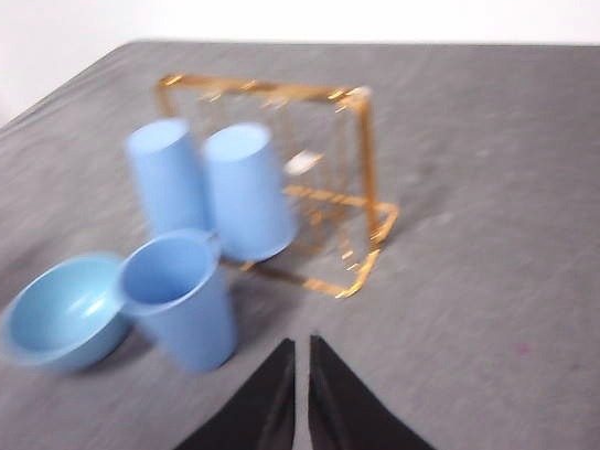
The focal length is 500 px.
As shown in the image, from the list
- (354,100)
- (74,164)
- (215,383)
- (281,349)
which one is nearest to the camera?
(281,349)

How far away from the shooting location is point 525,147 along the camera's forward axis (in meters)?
0.578

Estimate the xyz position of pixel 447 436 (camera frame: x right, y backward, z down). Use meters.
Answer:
(0.107, -0.361, 0.154)

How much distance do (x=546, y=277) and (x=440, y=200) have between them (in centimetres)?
14.1

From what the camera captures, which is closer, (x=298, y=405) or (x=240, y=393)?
(x=240, y=393)

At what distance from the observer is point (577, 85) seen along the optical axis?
645mm

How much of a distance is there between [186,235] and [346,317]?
163 mm

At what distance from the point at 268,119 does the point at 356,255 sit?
0.317 meters

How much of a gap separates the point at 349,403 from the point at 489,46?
79.2cm

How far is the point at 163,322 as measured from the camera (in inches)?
14.59

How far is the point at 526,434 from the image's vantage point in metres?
0.351

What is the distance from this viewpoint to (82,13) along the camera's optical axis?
44.60 inches

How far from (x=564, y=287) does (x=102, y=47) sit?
1119mm

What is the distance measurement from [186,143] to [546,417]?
1.222ft

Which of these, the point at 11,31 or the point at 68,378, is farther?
the point at 11,31

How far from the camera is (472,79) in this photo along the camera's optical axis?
70.5 cm

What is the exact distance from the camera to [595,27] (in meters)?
0.692

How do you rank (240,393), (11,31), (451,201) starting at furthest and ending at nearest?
(11,31) > (451,201) > (240,393)

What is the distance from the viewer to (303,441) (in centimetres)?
37.9

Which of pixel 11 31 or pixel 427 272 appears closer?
pixel 427 272

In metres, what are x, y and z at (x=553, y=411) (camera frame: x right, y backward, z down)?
(0.183, -0.358, 0.135)

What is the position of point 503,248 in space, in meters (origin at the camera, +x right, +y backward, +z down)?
(0.194, -0.476, 0.023)

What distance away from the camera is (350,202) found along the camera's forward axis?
0.570 metres
